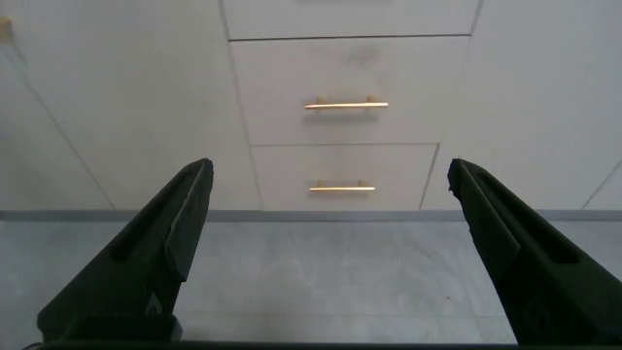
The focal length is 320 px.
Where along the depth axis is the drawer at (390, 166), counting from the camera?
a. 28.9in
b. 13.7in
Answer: a
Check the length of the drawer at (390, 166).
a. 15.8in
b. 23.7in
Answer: a
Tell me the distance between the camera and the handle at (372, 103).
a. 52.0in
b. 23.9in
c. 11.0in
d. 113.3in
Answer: b
